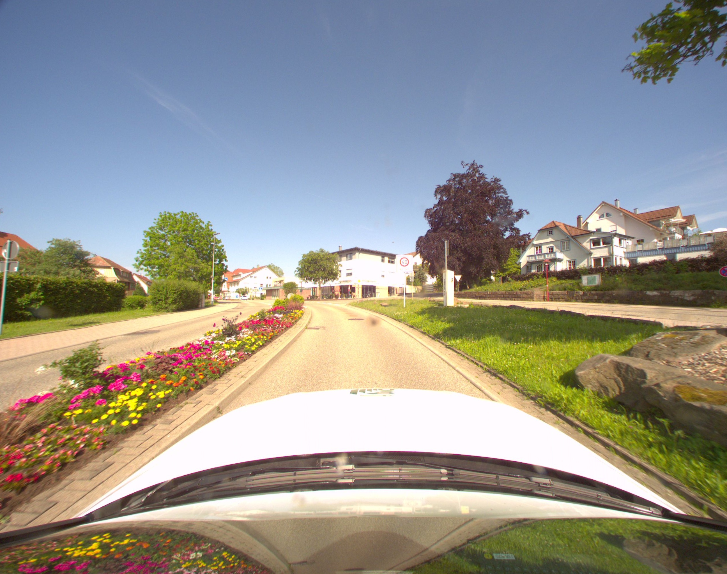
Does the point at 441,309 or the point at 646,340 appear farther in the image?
the point at 441,309

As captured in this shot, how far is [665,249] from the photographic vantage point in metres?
32.0

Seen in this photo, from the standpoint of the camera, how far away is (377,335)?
8814 millimetres

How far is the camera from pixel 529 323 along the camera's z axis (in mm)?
7015

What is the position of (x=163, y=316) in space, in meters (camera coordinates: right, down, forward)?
(-12.30, 1.82, 16.34)

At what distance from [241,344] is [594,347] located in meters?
6.67

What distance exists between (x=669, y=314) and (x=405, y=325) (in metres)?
11.1

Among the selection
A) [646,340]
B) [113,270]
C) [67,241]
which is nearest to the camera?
[646,340]

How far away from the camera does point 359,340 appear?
26.0ft

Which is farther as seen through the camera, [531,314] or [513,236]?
[513,236]

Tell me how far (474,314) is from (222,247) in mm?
36545

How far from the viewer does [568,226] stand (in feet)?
133

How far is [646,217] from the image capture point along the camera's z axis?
46.2 metres

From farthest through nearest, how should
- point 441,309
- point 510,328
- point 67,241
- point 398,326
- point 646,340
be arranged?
1. point 67,241
2. point 441,309
3. point 398,326
4. point 510,328
5. point 646,340

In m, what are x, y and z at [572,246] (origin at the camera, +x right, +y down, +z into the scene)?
(28.53, -5.33, 37.99)

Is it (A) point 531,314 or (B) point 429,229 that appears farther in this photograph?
(B) point 429,229

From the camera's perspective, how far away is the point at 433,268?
34681 mm

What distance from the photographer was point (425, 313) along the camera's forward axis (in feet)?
38.8

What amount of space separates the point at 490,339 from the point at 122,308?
964 inches

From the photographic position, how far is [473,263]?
33.4 m

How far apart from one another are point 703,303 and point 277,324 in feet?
75.2

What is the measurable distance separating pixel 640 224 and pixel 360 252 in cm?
4659

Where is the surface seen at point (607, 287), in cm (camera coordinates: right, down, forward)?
(1783, 13, 2033)
